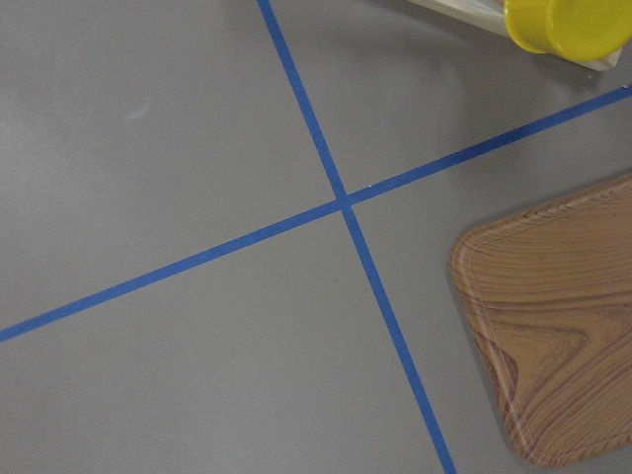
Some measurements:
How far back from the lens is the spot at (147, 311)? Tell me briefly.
41.1 cm.
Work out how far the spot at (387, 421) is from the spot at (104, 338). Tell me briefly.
They're about 26.4 cm apart.
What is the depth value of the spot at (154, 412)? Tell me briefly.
41.2 cm from the camera.
